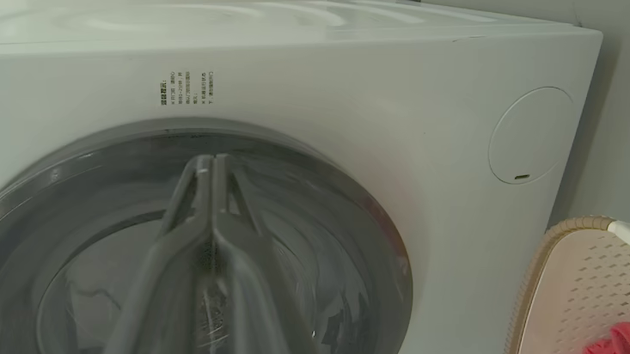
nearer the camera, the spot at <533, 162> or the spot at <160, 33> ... spot at <160, 33>
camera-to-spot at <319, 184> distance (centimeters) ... 40.1
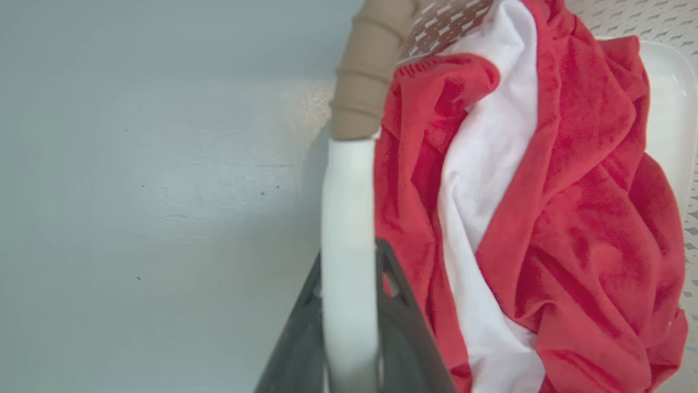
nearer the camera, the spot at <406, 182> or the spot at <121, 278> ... spot at <406, 182>
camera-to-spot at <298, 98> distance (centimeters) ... 21.2
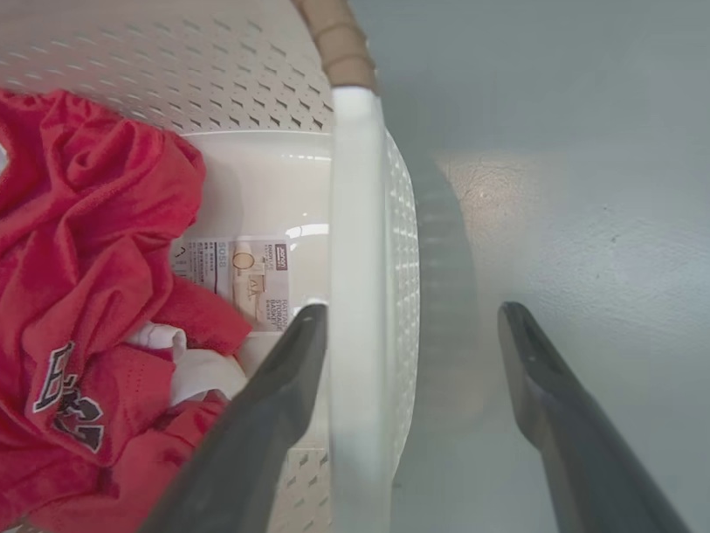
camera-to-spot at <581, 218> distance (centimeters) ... 20.1
